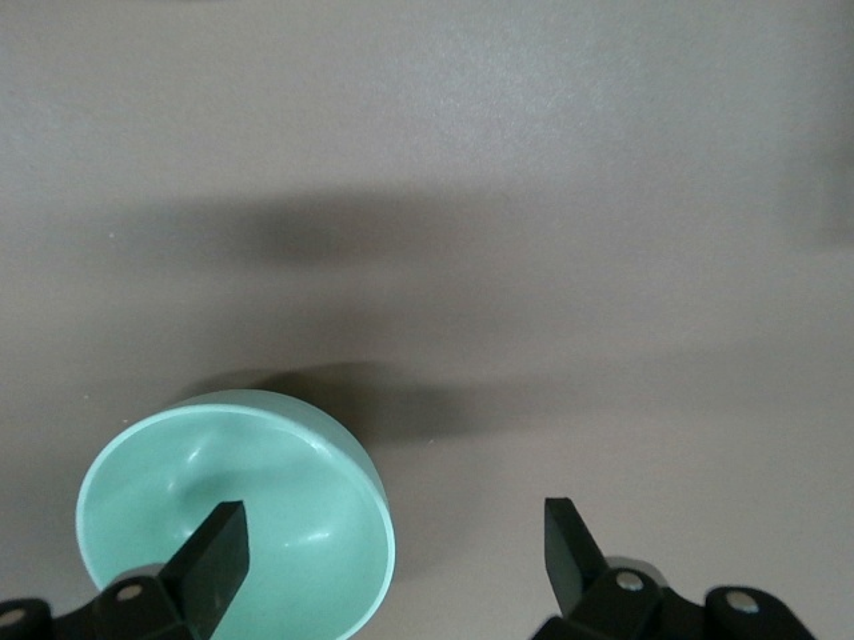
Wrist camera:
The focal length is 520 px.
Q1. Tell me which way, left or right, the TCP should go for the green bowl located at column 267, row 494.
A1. Left.

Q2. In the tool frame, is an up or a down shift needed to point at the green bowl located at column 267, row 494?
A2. Down.

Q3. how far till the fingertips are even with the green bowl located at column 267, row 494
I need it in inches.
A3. 3.7 inches.

